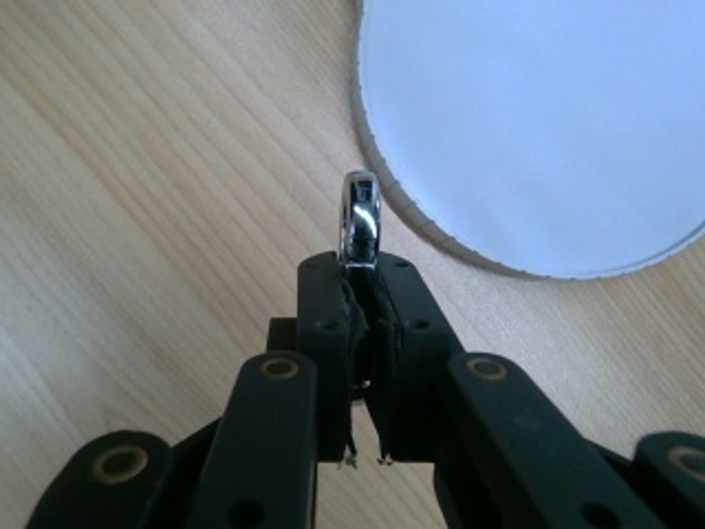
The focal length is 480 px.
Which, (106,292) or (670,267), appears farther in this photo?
(670,267)

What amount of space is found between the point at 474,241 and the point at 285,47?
4.35 inches

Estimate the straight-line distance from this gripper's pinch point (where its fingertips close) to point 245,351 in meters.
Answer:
0.090

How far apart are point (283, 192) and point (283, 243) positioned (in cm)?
2.1

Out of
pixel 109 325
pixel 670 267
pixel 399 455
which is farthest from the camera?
pixel 670 267

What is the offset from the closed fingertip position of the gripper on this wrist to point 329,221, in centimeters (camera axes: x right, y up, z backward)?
(-0.9, 2.4, -8.2)

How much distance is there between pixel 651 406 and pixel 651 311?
0.128 feet

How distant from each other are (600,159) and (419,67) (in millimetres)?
80

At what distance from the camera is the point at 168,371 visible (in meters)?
0.183

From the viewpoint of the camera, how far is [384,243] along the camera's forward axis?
0.197 meters

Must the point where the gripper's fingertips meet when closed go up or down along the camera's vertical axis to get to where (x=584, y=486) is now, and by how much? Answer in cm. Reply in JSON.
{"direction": "down", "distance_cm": 1.7}

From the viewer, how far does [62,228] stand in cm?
18.1

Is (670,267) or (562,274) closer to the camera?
(562,274)

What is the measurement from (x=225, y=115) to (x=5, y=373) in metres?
0.134

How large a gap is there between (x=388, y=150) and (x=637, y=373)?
13.8 centimetres

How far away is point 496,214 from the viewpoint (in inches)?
7.44

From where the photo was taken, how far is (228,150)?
0.626 ft

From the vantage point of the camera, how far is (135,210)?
18.5 centimetres

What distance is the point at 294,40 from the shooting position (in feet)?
0.646

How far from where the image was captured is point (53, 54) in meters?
0.184

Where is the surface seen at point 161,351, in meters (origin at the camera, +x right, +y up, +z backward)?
(-0.075, -0.034, -0.183)

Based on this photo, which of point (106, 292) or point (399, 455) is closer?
point (399, 455)

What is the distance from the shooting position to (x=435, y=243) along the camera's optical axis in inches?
7.84

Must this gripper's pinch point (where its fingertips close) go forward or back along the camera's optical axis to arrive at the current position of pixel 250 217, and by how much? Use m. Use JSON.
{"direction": "forward", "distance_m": 0.078}

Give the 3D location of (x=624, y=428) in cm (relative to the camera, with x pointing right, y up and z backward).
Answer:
(11.1, -6.7, -20.5)

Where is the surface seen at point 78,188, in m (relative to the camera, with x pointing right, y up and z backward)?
(-0.110, 0.031, -0.183)

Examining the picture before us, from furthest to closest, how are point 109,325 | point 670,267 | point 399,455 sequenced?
point 670,267, point 109,325, point 399,455
